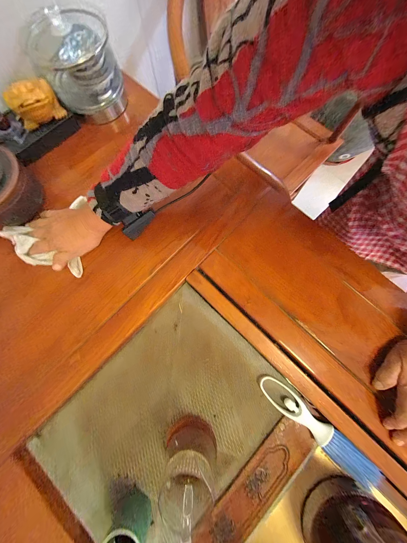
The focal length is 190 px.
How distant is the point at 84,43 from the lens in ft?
1.245

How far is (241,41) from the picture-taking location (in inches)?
5.55

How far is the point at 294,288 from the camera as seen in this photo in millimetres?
370

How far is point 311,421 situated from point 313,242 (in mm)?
331

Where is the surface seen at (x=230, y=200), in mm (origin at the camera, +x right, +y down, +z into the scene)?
(57, -151, 403)

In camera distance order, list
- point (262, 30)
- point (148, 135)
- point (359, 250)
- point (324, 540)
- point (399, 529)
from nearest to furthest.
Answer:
point (262, 30)
point (148, 135)
point (399, 529)
point (324, 540)
point (359, 250)

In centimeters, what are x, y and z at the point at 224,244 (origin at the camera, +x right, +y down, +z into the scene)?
(4.3, -5.5, 38.3)

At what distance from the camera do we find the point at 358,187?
17.78 inches

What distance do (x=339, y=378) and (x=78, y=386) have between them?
0.464 m

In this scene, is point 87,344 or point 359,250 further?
point 359,250

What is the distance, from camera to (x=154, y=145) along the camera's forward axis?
0.237 metres

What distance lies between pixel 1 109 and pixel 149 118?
1.665 feet

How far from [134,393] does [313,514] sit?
1.111 ft

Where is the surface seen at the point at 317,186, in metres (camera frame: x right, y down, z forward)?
(0.782, -0.586, 1.298)

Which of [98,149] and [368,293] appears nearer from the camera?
[368,293]

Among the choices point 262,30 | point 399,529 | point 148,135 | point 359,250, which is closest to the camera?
point 262,30

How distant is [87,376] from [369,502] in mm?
505

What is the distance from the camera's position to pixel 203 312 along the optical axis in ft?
1.281

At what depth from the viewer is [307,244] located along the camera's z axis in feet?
1.265

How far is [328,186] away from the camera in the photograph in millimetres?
1273

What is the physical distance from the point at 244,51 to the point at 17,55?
582 millimetres

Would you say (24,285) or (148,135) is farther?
(24,285)

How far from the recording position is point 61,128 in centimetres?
43.3
